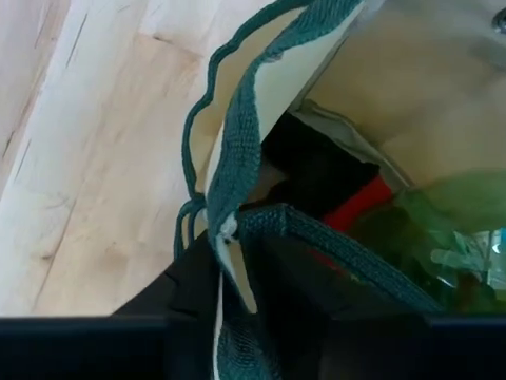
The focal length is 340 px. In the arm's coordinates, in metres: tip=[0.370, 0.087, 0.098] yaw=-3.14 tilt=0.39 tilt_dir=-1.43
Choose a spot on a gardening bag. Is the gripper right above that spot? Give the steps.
Gardening bag: at (239, 228)
Spot straight below the gripper: (246, 246)
Error right in the picture ≈ -0.003 m
Error up in the picture ≈ 0.007 m
Picture right, in the arm's axes = (cos(yaw), sin(yaw)) = (cos(-3.14), sin(-3.14)) = (-1.000, -0.002)
Picture up, in the arm's axes = (-sin(yaw), cos(yaw)) = (0.002, -1.000)
Move = error right * picture right + error up * picture up = -0.003 * (-1.000, -0.002) + 0.007 * (0.002, -1.000) = (0.003, -0.007) m
New position = tip + move = (0.370, 0.087) + (0.003, -0.007) = (0.373, 0.080) m
Distance to move = sqrt(0.003^2 + (-0.007)^2) = 0.008 m
Lined up (within 0.02 m)? 0.008 < 0.02, so yes
